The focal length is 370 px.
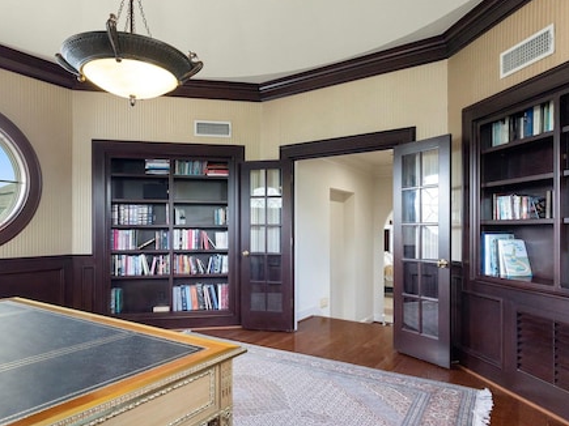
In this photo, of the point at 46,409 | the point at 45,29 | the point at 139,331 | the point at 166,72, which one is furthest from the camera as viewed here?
the point at 45,29

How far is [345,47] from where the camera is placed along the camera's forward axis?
11.8ft

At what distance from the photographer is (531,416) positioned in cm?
239

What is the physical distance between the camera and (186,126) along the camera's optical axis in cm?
446

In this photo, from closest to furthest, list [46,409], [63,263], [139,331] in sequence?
[46,409] → [139,331] → [63,263]

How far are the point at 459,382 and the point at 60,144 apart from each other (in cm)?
456

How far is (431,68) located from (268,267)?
106 inches

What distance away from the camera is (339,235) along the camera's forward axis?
6371 millimetres

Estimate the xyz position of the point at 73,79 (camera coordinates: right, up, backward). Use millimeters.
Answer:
(-2409, 1523, -4180)

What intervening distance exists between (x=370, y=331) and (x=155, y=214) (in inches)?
117

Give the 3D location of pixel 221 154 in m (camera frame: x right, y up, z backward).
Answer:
(-0.77, 0.70, -4.52)

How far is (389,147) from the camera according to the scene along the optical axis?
377cm

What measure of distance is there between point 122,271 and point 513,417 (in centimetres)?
392

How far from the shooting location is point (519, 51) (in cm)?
275

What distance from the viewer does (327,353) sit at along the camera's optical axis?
3.55 metres

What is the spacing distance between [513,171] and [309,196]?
101 inches

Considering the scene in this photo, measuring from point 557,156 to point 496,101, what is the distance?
0.68 meters

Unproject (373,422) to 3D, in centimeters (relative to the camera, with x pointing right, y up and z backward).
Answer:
(54, -130, -226)

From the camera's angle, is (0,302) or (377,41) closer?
(0,302)

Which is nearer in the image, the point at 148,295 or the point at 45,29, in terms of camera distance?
the point at 45,29

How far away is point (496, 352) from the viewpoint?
2.88 metres

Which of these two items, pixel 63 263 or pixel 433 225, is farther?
pixel 63 263

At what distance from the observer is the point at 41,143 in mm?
3910
